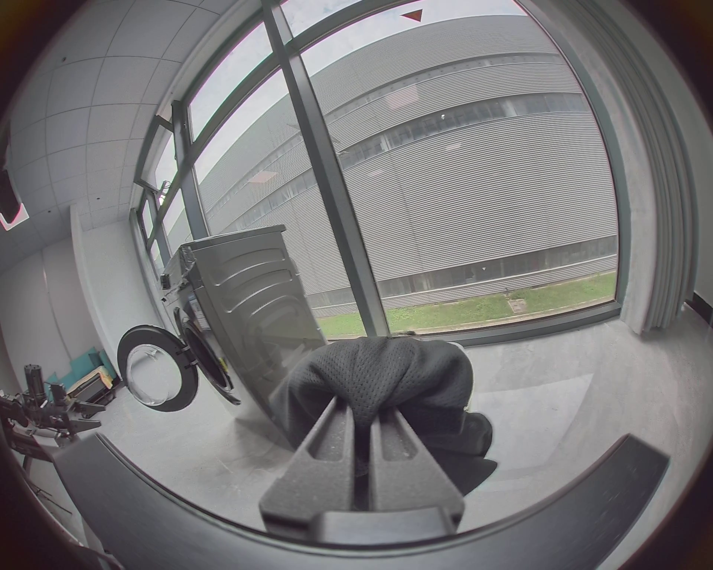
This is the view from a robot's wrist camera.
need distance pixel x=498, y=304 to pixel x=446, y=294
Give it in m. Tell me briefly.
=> Just about 0.284 m.
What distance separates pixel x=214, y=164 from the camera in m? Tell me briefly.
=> Close to 1.272 m.
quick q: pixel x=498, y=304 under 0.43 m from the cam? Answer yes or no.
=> no
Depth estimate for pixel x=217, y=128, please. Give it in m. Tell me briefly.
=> 1.122 m from the camera.
